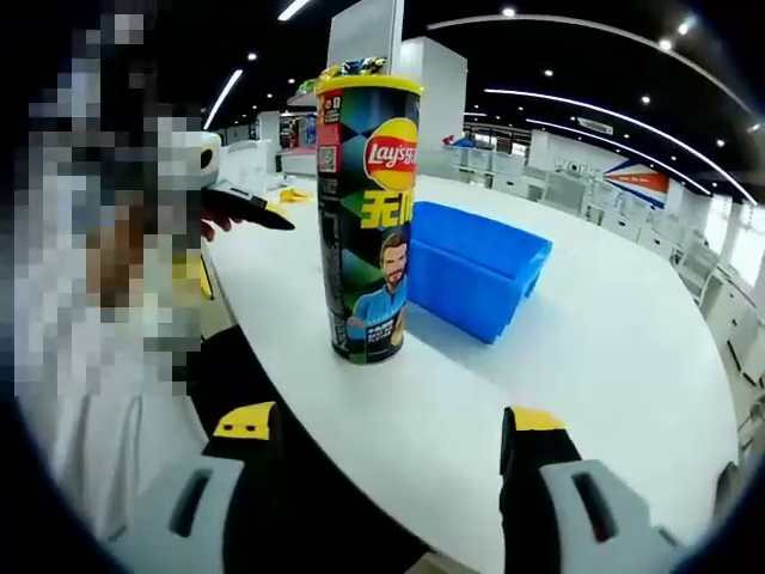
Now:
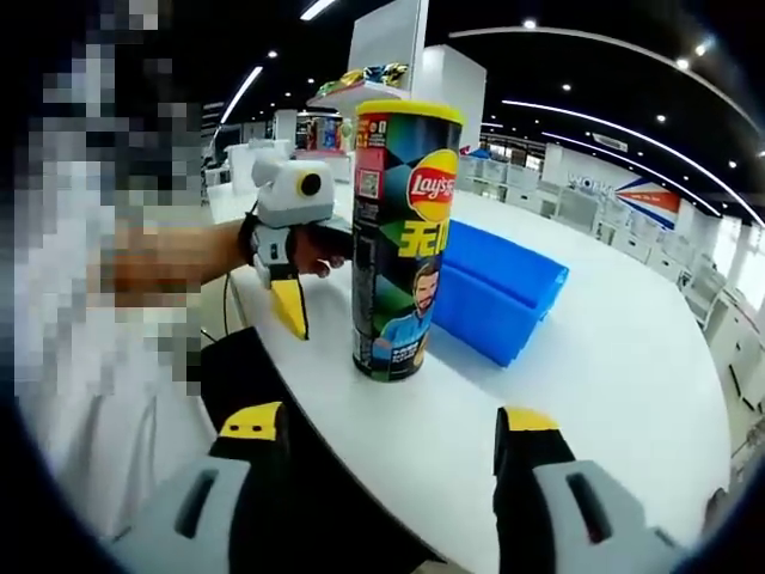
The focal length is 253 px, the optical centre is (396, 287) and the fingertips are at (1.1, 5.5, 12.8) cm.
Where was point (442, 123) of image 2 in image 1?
[398, 93]
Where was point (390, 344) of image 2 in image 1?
[363, 323]
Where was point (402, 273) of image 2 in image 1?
[367, 246]
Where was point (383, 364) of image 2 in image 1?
[359, 344]
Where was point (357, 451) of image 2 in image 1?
[343, 443]
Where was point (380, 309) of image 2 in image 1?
[349, 285]
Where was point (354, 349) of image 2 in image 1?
[331, 333]
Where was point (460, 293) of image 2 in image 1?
[436, 270]
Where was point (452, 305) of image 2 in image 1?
[429, 283]
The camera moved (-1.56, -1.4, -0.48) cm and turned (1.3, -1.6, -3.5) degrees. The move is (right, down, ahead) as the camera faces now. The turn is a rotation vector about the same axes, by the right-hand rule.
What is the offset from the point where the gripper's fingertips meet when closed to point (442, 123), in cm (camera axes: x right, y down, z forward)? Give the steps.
Same point in image 1: (398, 93)
Lens distortion: too large to triangulate
Depth ≈ 11.4 cm
Right of the camera ≈ 2.5 cm
Down from the camera ≈ -8.9 cm
From the fingertips = (right, down, depth) − fingertips = (2.5, -8.9, 11.4) − (1.1, 5.5, 12.8) = (1.4, -14.4, -1.4) cm
Between the fingers? no
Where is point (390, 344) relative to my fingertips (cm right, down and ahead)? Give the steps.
Same point in image 1: (363, 323)
Lens distortion: small
Corrected for the turn = (363, 323) rotated by (-1.3, 1.6, 3.5) degrees = (368, 327)
Shift in x = 368 − 390 = -22 px
Pixels from centre = 368 − 396 = -28 px
Depth = (focal length × move right − pixels from centre × move ahead) / shift = (253 × (-1.56) − (-28) × (-0.48)) / (-22) = (-394.68 − 13.44) / (-22) = -408.12 / (-22) = 18.6 cm
Right of the camera = (x − centre x) × depth / focal length = (390 − 396) × 18.6 / 253 = -0.4 cm
Down from the camera = (y − centre y) × depth / focal length = (344 − 287) × 18.6 / 253 = 4.2 cm
From the fingertips = (right, down, depth) − fingertips = (-0.4, 4.2, 18.6) − (1.1, 5.5, 12.8) = (-1.5, -1.3, 5.8) cm
Between the fingers? no
